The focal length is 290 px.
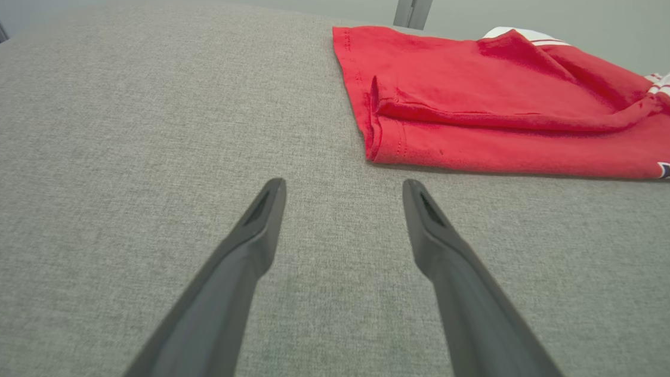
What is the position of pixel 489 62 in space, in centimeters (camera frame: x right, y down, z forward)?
(16.8, -13.7, 30.4)

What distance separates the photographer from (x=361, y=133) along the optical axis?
212 millimetres

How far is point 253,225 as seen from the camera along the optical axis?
3.30 inches

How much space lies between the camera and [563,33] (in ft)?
2.20

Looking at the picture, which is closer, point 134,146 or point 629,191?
point 134,146

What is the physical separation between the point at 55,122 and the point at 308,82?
183mm

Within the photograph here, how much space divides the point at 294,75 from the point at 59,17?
30.0 cm

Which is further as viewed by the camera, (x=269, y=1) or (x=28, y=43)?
(x=269, y=1)

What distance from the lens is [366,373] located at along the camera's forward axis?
0.426 ft

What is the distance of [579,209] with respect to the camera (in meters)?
0.19

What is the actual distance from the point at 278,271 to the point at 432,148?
0.407ft

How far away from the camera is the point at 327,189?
0.18 meters

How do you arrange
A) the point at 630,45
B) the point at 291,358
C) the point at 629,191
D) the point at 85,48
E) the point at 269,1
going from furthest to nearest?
the point at 630,45 > the point at 269,1 > the point at 85,48 > the point at 629,191 > the point at 291,358

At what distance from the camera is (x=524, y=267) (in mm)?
164

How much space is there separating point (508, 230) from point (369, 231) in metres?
0.09

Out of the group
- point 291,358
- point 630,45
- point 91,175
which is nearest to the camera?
point 291,358

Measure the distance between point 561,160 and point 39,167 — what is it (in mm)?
340

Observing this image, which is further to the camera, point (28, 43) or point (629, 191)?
point (28, 43)

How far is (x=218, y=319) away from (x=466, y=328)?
54mm

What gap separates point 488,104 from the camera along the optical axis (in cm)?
22.3

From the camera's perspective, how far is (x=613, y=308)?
0.16m

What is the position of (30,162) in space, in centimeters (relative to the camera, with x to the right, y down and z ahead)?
(-18.1, -1.5, 16.5)

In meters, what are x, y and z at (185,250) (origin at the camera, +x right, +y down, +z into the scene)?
(-0.075, 0.031, 0.147)
